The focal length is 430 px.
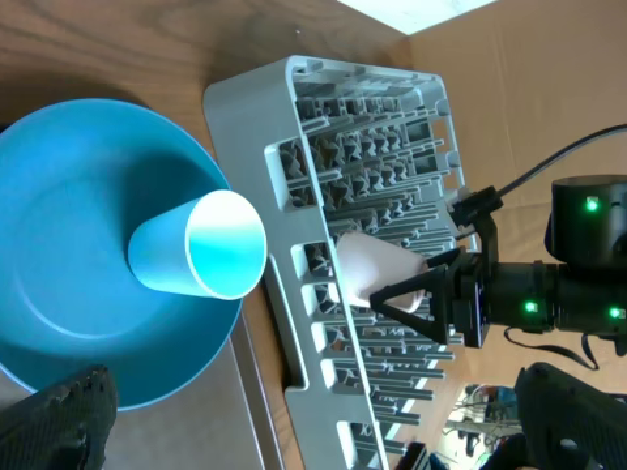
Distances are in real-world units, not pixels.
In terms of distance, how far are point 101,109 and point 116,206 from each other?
0.077 metres

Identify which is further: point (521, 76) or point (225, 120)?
point (521, 76)

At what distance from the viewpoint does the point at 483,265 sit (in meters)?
0.357

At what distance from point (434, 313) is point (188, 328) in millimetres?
204

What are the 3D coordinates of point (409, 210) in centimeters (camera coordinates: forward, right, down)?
(74.7, 16.9, -4.3)

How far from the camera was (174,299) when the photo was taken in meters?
0.345

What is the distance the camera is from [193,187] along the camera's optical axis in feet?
1.169

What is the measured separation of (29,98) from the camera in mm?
286

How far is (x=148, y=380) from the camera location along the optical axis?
0.955 ft

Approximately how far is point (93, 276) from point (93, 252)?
0.017m

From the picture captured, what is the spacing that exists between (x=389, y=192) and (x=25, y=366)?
541 millimetres

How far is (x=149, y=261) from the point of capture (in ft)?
0.985

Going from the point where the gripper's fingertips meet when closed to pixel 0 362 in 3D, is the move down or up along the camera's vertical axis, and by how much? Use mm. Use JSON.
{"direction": "down", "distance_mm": 31}

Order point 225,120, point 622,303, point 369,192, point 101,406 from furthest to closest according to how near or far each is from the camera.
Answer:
point 369,192
point 225,120
point 622,303
point 101,406

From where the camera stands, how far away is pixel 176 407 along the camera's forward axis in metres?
0.348

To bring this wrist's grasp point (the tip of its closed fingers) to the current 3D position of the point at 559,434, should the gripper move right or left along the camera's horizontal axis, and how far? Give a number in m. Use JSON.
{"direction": "right", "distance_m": 0.048}

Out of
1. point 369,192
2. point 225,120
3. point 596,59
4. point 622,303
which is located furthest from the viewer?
point 596,59

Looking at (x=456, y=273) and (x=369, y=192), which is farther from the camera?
(x=369, y=192)

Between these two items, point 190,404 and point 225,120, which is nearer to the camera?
point 190,404

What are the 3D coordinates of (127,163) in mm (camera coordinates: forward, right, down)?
(326, -143, -55)

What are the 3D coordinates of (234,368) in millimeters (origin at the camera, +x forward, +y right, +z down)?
(404, -75, 127)

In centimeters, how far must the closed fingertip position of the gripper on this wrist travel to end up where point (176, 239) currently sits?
20.4

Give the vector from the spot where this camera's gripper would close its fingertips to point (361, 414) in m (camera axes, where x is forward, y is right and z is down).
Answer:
(0.325, 0.047, 0.145)

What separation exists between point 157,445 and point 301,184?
24.4cm

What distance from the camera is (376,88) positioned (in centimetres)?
61.6

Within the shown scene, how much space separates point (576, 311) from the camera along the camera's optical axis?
32.6cm
